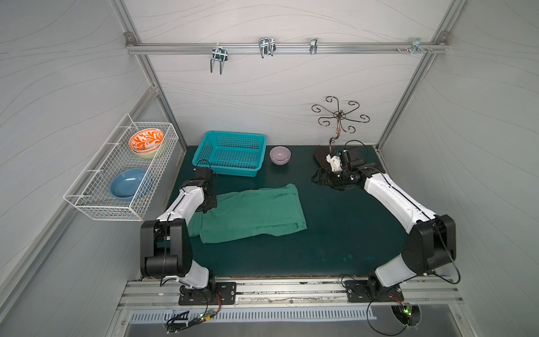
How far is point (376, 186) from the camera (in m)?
0.566
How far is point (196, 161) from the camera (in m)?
1.054
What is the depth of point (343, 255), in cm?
83.4
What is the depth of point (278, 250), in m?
0.876
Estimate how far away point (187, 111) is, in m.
1.076
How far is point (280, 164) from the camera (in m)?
1.123
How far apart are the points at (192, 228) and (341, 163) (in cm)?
66.8
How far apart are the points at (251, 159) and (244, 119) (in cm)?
22.2
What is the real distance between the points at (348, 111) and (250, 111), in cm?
49.0
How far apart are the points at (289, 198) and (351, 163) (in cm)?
39.6
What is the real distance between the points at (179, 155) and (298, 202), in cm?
75.9
